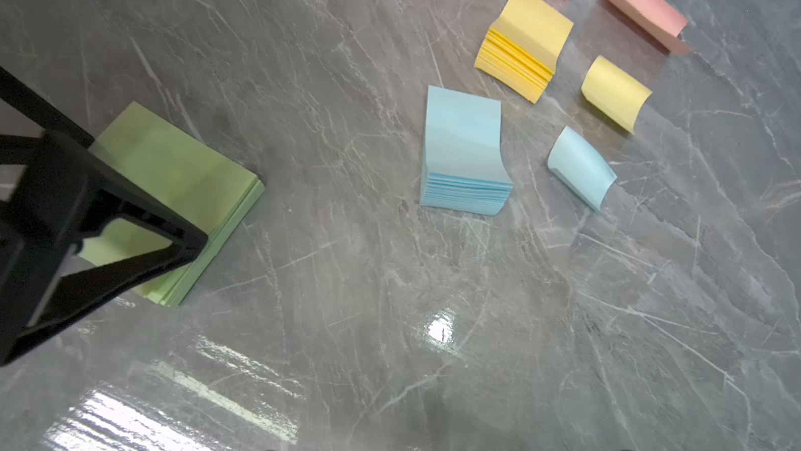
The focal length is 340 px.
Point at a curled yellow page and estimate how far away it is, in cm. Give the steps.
Position in the image: (618, 95)
Edge pixels: (587, 73), (639, 110)
Span in the image = √((639 - 587)² + (110 - 73)²) = 64 px
Physical span ≈ 5.2 cm
Distance = focal length × physical span / span in the image = 340 × 5.2 / 64 = 27.6 cm
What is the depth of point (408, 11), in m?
0.242
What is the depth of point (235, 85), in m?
0.206
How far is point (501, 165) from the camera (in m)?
0.223
